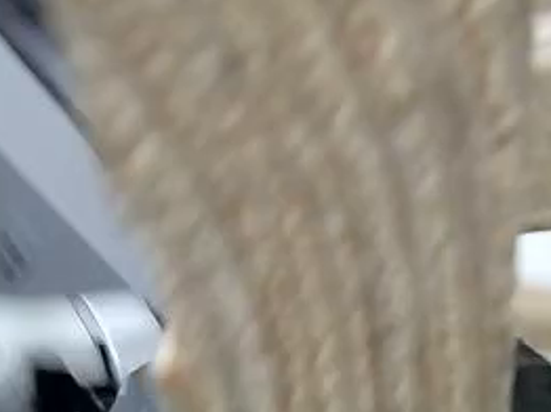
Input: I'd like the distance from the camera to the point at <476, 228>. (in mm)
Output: 57 millimeters.
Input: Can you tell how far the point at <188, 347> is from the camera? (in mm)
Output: 59 millimeters.
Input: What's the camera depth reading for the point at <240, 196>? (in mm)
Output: 59 millimeters.
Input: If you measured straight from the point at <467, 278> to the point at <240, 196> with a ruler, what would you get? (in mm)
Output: 22 millimeters.
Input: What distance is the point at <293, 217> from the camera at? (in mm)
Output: 58 millimeters.
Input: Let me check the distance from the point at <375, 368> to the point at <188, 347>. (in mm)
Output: 17 millimeters.
